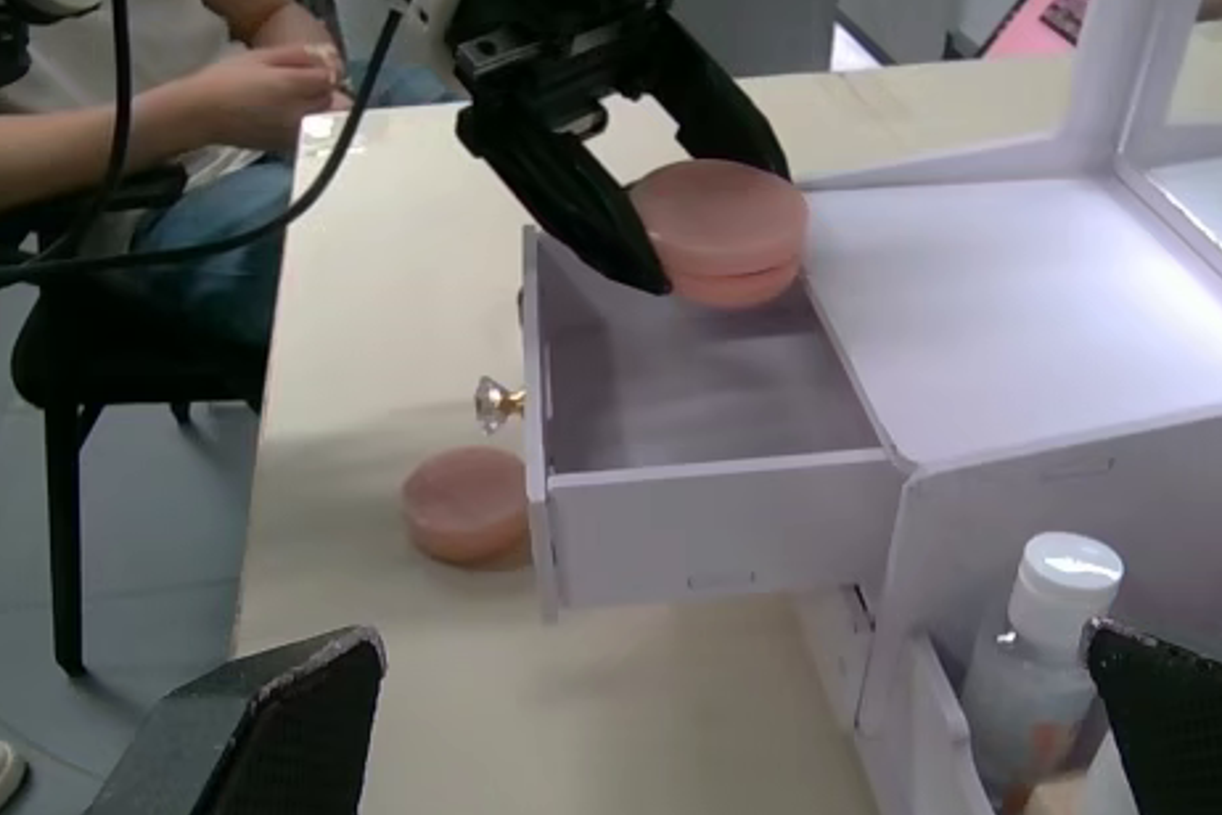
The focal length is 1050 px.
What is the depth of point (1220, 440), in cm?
26.2
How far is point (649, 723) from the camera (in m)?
0.351
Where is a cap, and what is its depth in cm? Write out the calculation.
Position in the image: (1069, 572)
Edges: (1049, 649), (1081, 537)
Apparent span = √((1081 − 1049)² + (649 − 537)²) = 116 px
Physical span ≈ 2.7 cm
Distance = focal length × physical span / apparent span = 1050 × 2.7 / 116 = 24.4 cm
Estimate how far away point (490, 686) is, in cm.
36.3
